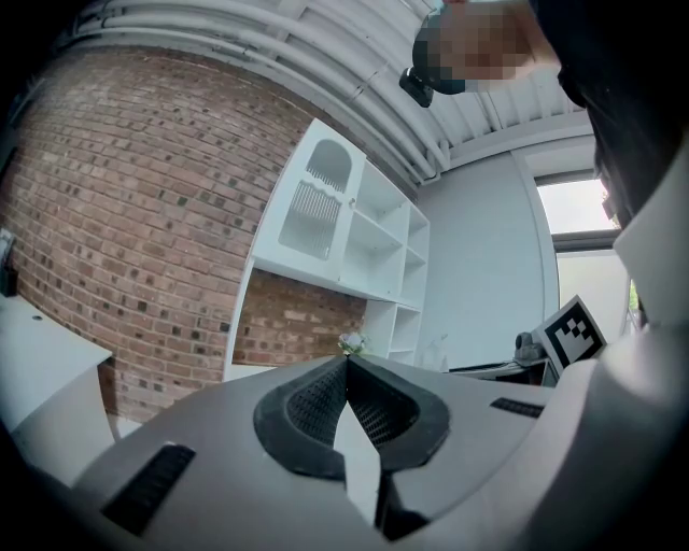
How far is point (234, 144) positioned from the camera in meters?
0.602

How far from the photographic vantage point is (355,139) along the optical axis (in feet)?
3.673

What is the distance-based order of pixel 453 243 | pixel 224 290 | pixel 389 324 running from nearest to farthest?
1. pixel 224 290
2. pixel 389 324
3. pixel 453 243

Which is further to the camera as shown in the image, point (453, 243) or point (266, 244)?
point (453, 243)

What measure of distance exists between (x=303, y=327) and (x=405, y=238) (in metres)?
0.754

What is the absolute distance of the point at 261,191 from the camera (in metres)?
0.705

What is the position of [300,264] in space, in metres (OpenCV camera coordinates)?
(-0.137, -0.029, 0.494)

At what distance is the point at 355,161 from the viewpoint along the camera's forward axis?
25.76 inches

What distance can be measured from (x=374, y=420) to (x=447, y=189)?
6.192 feet

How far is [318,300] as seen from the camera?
0.878 meters

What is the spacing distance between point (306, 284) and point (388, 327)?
1.592 ft

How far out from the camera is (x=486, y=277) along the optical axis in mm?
972

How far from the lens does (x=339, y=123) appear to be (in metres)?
1.026

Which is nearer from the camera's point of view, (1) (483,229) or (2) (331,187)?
(2) (331,187)

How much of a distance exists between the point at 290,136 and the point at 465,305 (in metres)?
1.656

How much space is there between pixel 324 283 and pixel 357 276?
34.2cm

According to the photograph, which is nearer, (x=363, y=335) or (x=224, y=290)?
(x=224, y=290)

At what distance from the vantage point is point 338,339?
3.115 ft

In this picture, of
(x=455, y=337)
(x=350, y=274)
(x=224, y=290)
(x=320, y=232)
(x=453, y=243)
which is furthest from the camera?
(x=453, y=243)

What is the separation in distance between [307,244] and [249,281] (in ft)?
1.202

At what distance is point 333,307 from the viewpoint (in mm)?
935

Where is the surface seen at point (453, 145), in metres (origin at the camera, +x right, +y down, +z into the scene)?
(1.121, -1.320, 1.228)

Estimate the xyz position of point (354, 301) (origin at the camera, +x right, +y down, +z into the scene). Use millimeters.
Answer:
(63, 183, 1037)
